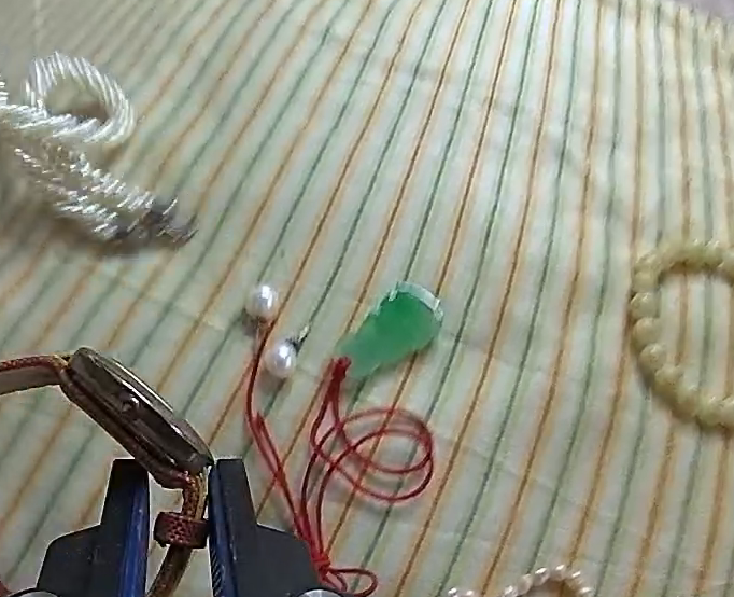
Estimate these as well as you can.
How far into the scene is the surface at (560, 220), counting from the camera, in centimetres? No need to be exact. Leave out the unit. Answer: 20
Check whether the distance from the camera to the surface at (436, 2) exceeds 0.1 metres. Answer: Yes
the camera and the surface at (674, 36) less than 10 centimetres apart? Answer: No
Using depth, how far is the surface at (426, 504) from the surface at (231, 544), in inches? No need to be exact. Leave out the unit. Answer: 3
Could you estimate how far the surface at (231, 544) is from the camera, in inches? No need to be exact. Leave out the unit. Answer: 3
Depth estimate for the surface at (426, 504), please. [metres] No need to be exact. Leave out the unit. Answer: 0.15
